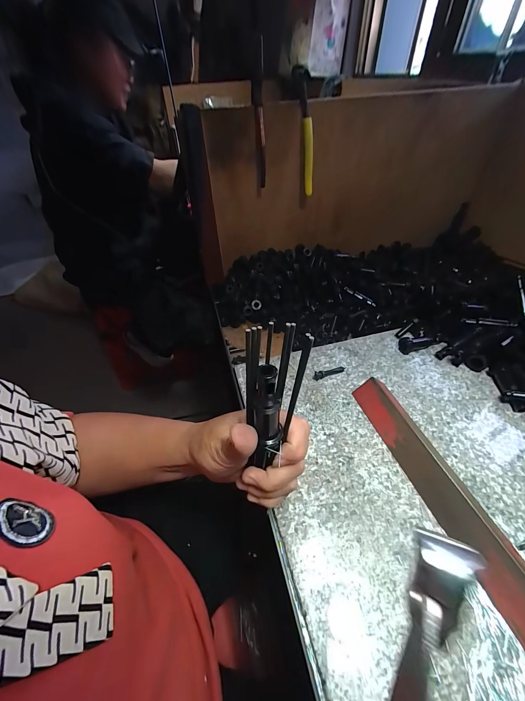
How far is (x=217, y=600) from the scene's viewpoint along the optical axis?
1.339ft

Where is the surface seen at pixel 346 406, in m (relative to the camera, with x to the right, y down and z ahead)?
(0.110, 0.076, 0.371)

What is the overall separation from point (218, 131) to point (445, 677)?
669mm

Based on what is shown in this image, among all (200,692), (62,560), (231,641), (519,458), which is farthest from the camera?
(231,641)

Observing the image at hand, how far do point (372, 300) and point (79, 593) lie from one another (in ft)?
1.745

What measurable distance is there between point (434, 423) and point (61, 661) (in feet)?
1.286

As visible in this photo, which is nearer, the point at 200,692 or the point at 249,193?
the point at 200,692

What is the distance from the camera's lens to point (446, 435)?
33.9 centimetres

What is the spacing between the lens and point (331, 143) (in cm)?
50.9

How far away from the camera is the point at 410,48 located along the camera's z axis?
1.043 meters

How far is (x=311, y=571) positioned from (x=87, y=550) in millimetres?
185

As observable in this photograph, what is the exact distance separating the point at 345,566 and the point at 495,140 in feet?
2.616

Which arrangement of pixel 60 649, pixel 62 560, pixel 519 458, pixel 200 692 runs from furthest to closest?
pixel 519 458 > pixel 200 692 > pixel 62 560 > pixel 60 649

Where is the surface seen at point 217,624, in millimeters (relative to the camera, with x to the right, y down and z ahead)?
(-69, 417, 412)

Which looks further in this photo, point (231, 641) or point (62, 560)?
point (231, 641)

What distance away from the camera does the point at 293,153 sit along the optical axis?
483 mm

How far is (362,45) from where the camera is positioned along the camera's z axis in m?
1.136

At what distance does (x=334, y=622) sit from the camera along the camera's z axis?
22.3cm

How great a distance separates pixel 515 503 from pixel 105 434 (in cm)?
42.5

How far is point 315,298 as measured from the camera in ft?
1.774

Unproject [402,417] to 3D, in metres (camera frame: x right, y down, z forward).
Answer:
(0.159, 0.078, 0.321)

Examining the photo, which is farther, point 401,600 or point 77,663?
point 401,600

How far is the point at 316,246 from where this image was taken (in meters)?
0.628
